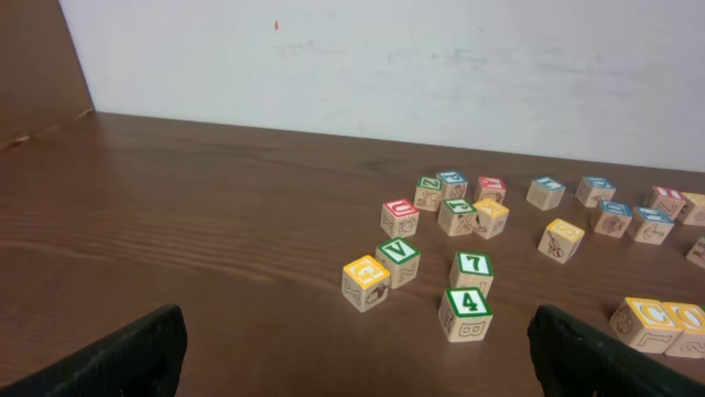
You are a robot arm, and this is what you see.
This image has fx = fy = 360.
Operator: closer to the fingers: the wooden block at 464,312 or the yellow block at 562,227
Robot: Nearer: the wooden block
